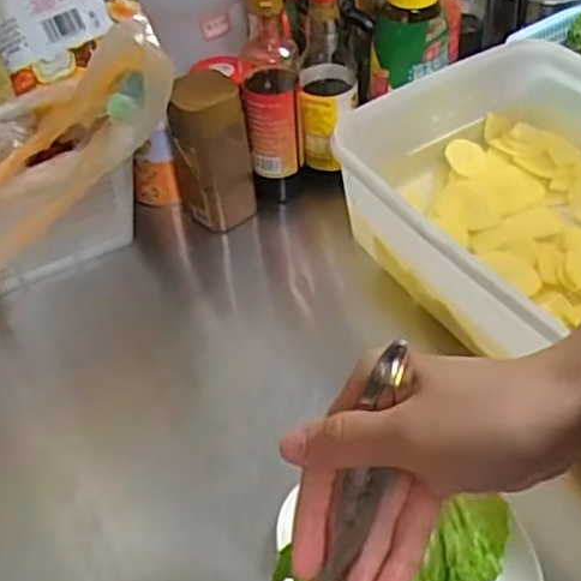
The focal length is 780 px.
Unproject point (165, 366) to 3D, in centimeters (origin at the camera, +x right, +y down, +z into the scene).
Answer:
(-14.3, 8.5, 95.1)

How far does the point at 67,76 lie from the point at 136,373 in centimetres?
35.1

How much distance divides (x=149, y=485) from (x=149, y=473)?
1.3 centimetres

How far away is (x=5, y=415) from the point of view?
91.3 cm

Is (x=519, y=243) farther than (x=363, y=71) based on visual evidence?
No

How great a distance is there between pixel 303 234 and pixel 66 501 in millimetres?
405

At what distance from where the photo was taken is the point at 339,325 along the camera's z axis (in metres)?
0.980

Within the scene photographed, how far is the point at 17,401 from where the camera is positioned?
35.79 inches

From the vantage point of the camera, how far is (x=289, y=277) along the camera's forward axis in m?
0.951

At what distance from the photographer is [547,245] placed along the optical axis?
77.3 cm

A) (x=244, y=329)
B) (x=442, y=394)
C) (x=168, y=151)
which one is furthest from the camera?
(x=244, y=329)

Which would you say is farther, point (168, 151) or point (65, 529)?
point (65, 529)

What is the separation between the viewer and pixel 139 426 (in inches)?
37.52

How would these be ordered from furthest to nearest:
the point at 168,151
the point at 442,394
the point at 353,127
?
1. the point at 168,151
2. the point at 353,127
3. the point at 442,394

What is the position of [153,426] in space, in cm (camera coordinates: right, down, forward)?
(-15.5, 15.3, 95.6)

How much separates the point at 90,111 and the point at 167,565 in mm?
369

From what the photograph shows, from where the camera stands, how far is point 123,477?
96.2cm

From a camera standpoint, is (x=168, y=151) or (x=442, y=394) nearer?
(x=442, y=394)

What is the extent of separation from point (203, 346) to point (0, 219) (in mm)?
336

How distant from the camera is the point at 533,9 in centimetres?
112.6

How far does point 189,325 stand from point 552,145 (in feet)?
1.593

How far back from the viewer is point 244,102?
2.683 ft

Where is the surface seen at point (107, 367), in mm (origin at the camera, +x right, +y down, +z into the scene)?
(-202, 83, 927)
